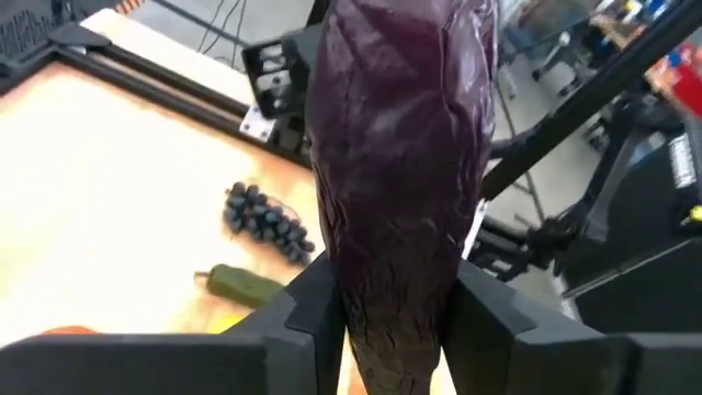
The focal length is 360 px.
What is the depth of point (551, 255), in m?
0.79
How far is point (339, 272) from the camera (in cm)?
8.1
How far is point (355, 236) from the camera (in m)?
0.07
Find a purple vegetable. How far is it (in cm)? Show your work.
Location: (400, 188)
Endpoints: (317, 194), (477, 198)
Size in pixels = sqrt((477 - 317)**2 + (198 - 194)**2) = 160 px
True size ~ 3.2 cm
Depth = focal length * true size / size in pixels = 360 * 3.2 / 160 = 7.2 cm
